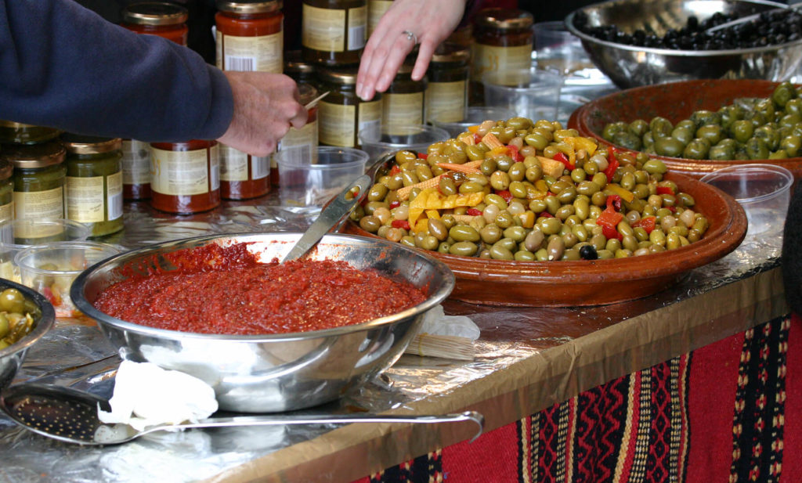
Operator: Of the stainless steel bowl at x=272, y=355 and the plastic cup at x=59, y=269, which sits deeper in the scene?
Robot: the plastic cup
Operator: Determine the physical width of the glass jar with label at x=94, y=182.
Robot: approx. 0.2 feet
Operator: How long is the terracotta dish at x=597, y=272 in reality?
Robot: approx. 1.4 feet
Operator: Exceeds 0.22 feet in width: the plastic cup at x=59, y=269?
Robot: yes
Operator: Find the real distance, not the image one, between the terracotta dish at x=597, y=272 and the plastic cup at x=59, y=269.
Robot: approx. 1.9 feet
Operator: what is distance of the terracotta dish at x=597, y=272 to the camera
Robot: approx. 5.0 feet
